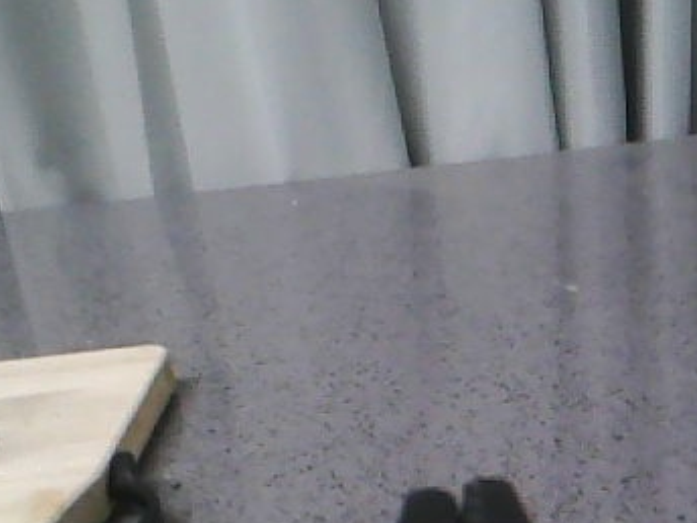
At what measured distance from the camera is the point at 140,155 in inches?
29.31

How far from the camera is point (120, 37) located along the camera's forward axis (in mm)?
723

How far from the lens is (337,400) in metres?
0.379

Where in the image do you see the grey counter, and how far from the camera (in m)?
[663,329], 0.397 m

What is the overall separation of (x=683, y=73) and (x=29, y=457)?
0.542m

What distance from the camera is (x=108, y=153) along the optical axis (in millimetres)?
746

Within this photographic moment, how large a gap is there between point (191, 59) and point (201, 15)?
1.28 inches

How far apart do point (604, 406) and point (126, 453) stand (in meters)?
0.163

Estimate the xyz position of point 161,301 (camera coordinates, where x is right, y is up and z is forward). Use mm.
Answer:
(-93, -20, 515)

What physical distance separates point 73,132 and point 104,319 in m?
0.277

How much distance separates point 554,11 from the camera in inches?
27.03

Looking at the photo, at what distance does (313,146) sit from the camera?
71.7 cm

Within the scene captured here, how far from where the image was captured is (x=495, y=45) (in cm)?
69.5

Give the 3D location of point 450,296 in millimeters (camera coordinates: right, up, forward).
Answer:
(48, -17, 466)

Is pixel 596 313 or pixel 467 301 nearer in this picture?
pixel 596 313

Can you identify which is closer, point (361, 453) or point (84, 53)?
point (361, 453)

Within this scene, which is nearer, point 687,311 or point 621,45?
point 687,311

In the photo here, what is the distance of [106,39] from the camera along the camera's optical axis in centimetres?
72.3
